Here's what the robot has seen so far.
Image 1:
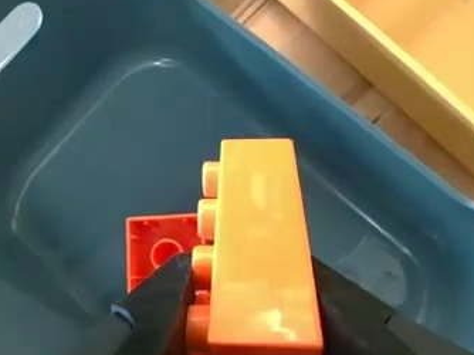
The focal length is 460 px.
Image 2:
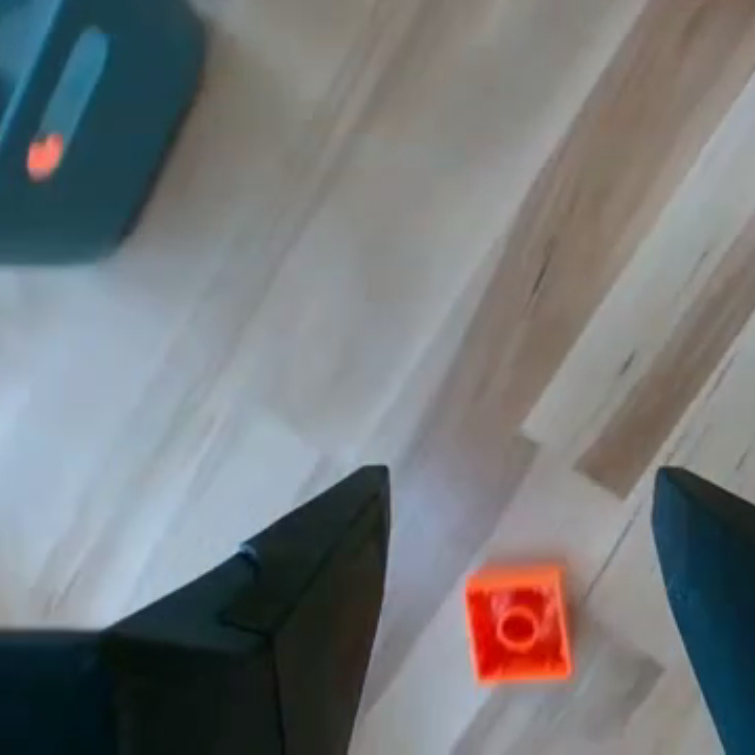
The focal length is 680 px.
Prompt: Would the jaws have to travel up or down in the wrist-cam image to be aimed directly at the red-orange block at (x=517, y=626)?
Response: Down.

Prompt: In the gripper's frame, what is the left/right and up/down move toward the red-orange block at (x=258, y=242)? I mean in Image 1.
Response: Right 0.1 centimeters and up 1.6 centimeters.

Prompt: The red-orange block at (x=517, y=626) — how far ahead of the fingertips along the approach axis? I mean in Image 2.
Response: 8.7 centimeters.

